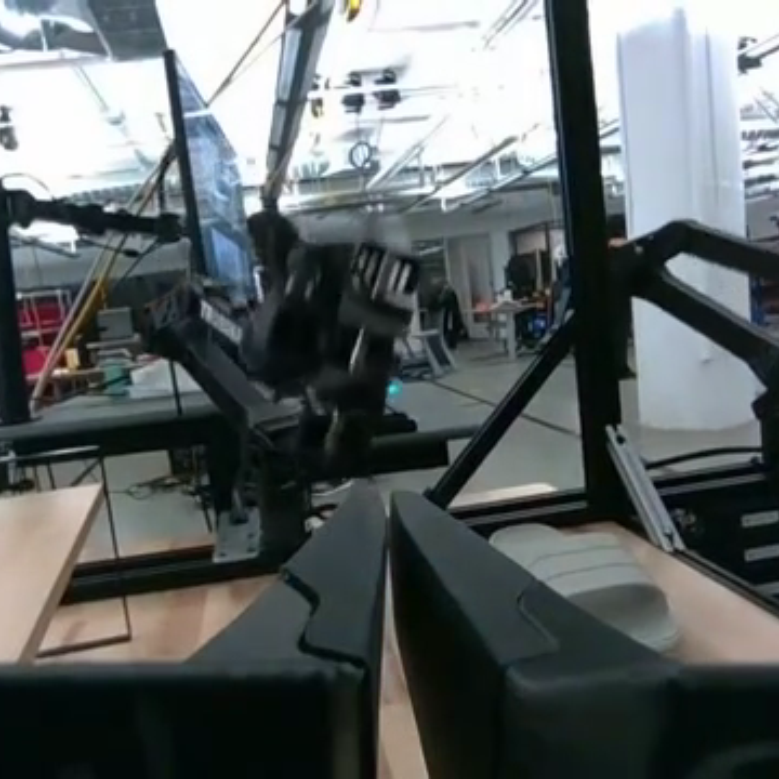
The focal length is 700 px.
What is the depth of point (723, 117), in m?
3.46
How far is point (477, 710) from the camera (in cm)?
6.4
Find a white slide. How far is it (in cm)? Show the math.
Position in the image: (583, 563)
Opposite edges: (525, 524), (676, 625)
Span in the image = sqrt((676 - 525)^2 + (625 - 524)^2) = 182 px
Actual span ≈ 13.8 cm
Depth = focal length * actual span / span in the image = 700 * 13.8 / 182 = 53.1 cm
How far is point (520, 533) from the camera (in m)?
0.59
